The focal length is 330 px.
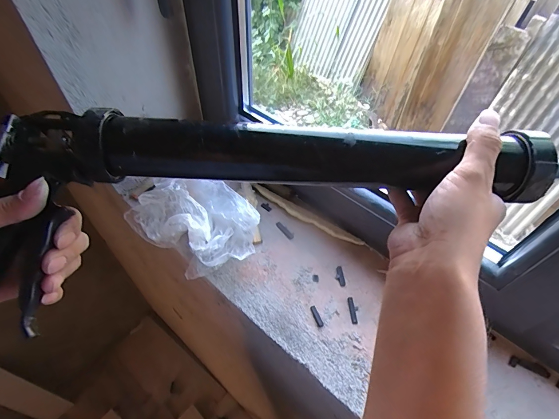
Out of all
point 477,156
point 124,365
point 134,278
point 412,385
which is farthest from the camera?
point 124,365

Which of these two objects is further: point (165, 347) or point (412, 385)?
point (165, 347)

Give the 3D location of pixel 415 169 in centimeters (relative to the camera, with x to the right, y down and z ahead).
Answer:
(11.8, -3.5, 29.2)

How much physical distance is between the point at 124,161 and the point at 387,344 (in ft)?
0.85

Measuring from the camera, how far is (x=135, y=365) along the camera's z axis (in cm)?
229.5

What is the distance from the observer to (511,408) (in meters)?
0.44

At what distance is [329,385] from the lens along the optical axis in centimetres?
44.5

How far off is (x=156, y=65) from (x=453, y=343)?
59.5 centimetres

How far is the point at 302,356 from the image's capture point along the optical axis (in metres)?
0.47

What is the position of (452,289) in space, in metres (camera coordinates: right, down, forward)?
(0.117, 0.054, 0.226)

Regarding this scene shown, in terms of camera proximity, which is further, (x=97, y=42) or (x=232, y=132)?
(x=97, y=42)

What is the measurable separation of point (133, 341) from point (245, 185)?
220.6 cm

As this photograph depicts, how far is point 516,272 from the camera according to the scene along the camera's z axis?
407 mm

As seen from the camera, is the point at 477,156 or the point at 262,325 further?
the point at 262,325

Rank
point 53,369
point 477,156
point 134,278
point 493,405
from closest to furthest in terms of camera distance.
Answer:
point 477,156
point 493,405
point 134,278
point 53,369

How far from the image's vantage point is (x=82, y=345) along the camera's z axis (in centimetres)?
200.8

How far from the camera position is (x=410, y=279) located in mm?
246

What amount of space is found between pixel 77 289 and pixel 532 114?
2.93 metres

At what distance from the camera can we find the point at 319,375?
1.478 ft

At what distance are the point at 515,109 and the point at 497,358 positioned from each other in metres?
2.40

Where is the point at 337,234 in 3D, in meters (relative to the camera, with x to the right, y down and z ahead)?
(0.102, 0.044, 0.589)

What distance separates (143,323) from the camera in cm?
231.8

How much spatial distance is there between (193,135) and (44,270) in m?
0.16
